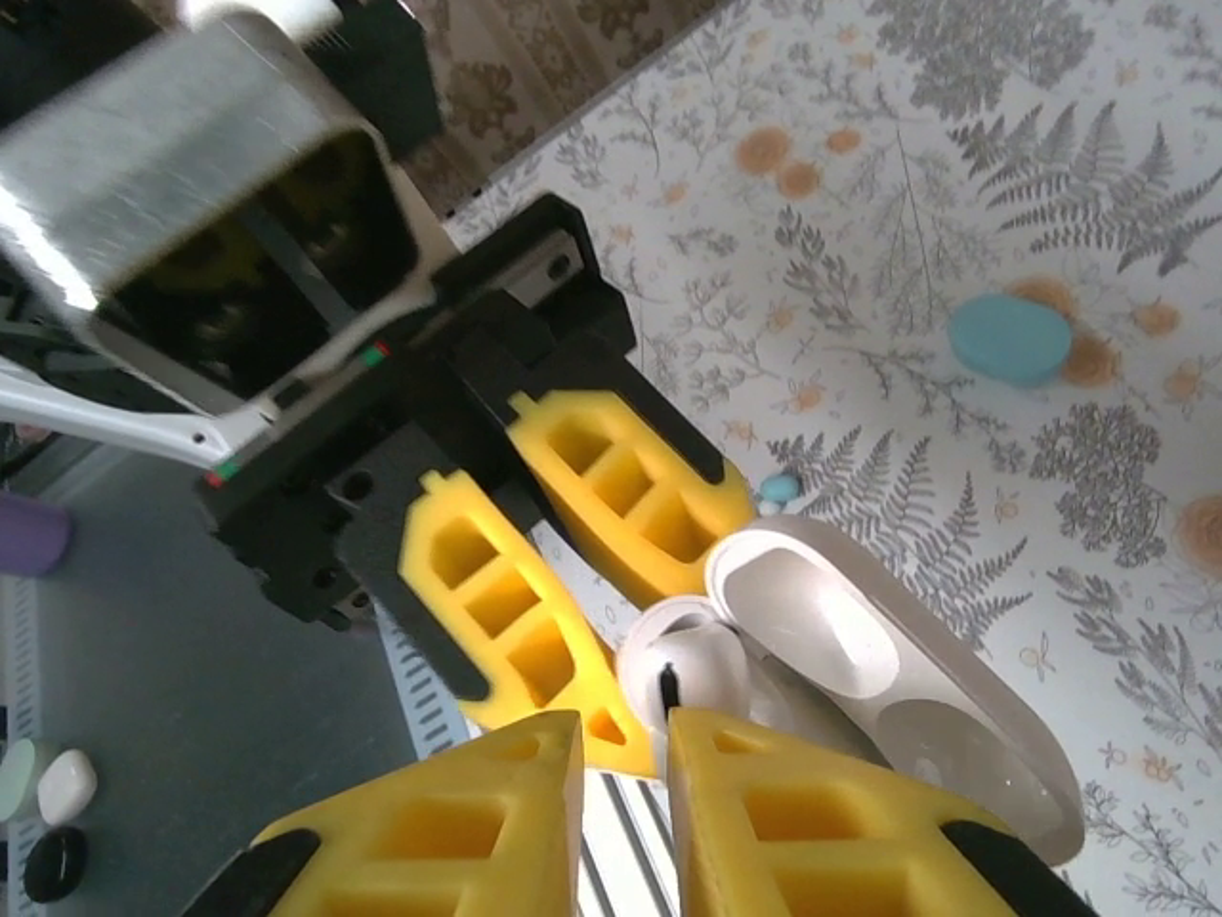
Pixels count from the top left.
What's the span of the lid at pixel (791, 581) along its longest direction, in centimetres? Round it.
6 centimetres
